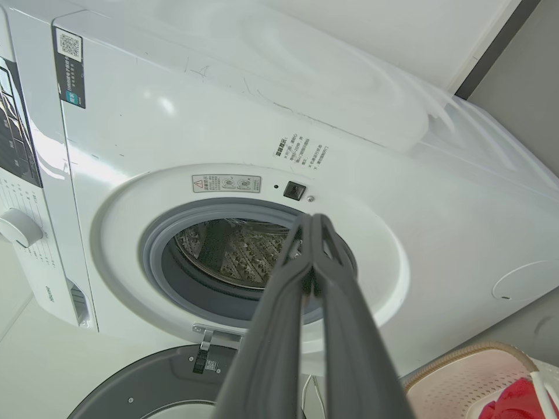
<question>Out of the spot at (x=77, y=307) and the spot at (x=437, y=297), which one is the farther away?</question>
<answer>The spot at (x=77, y=307) is deeper.</answer>
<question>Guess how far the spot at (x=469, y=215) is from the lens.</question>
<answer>The depth is 0.321 metres.</answer>
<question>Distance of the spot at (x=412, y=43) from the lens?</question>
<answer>0.716 metres from the camera.</answer>
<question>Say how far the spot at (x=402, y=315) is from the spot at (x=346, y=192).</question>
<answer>It's about 0.298 metres.</answer>
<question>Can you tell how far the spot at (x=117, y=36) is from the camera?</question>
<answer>About 0.250 metres from the camera.</answer>
